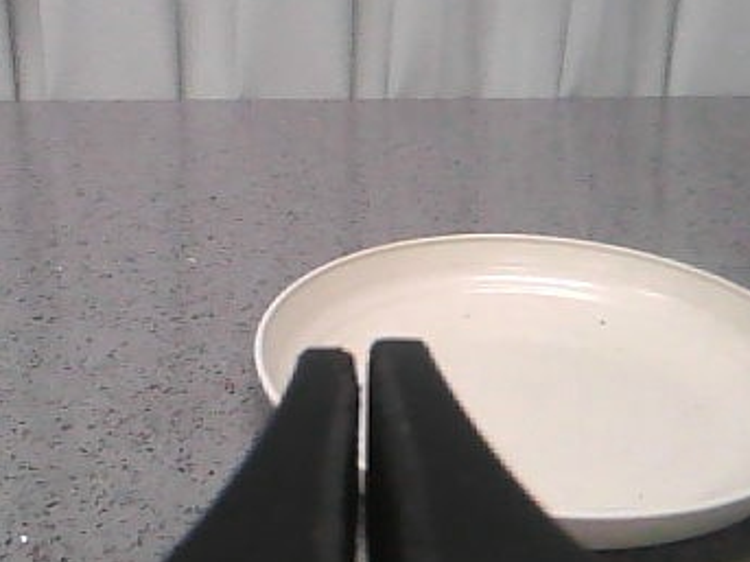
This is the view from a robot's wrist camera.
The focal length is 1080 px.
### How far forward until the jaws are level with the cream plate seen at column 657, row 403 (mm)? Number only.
216

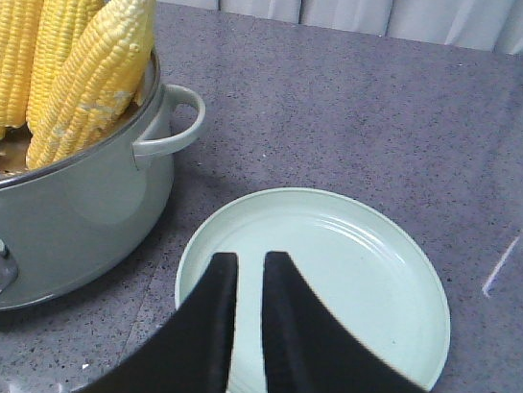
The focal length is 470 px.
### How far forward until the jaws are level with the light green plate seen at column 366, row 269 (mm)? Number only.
229

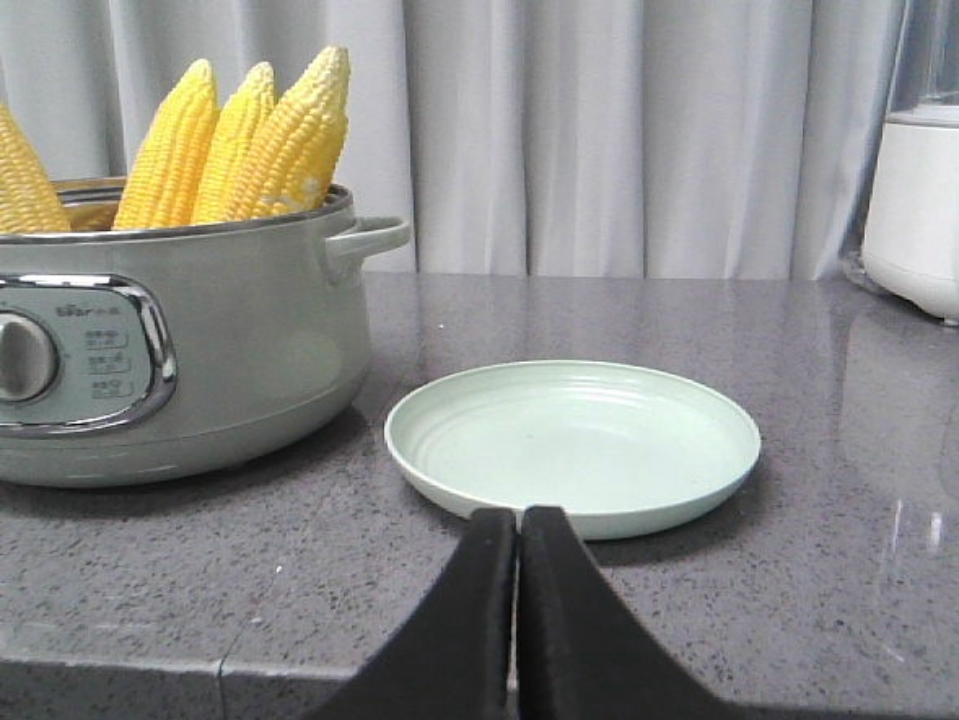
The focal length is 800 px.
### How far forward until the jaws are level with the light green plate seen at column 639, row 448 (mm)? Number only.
298

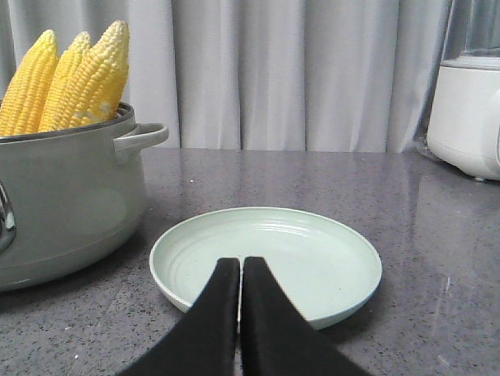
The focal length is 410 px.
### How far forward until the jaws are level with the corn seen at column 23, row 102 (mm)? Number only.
344

